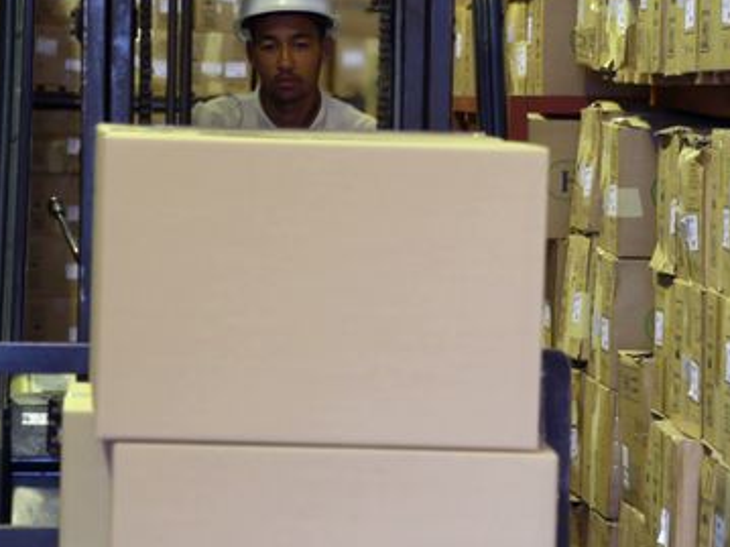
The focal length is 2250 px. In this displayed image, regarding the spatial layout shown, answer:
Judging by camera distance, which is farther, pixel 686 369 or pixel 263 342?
pixel 686 369

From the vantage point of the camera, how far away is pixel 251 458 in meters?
2.93

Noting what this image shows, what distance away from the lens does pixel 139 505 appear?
292 centimetres

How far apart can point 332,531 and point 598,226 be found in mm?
3816

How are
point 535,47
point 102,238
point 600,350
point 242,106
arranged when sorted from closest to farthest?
point 102,238, point 242,106, point 600,350, point 535,47

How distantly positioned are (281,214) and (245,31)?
277cm

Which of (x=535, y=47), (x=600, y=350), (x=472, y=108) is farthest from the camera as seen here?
(x=472, y=108)

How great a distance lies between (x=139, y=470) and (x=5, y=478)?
53.4 inches

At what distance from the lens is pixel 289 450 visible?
293cm

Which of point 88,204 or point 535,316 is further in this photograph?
point 88,204

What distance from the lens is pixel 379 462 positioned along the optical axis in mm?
2932

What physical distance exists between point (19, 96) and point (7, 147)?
99 mm

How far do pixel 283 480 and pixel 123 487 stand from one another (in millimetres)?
209

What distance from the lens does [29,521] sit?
4.26m

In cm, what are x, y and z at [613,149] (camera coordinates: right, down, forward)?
(71, -35, 644)

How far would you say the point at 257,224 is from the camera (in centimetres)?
291

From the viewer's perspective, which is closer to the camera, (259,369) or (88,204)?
(259,369)

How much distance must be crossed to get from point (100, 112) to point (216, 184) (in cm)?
122

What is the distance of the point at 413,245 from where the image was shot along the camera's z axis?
2.91m

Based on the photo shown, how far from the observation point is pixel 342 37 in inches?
398

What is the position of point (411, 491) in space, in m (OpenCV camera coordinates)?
(0.06, 0.28, 2.94)

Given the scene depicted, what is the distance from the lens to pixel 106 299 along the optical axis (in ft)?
9.50

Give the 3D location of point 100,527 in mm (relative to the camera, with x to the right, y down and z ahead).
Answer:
(-356, 343, 3022)
